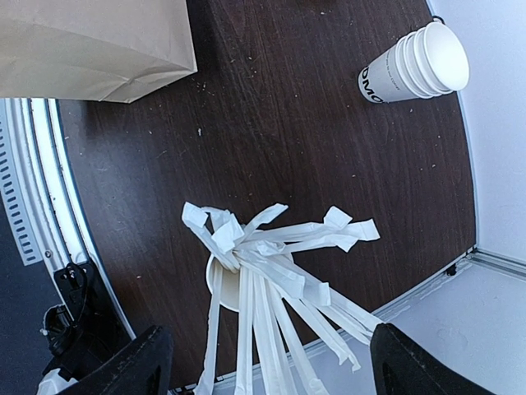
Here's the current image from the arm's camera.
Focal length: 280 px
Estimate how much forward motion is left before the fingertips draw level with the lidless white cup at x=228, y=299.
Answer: around 13.5 cm
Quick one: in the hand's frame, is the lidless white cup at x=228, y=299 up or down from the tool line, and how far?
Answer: down: 11.2 cm
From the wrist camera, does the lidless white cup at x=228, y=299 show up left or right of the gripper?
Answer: left
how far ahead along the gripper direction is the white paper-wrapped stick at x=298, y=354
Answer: around 7.6 cm
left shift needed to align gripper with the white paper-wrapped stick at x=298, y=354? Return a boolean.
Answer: false
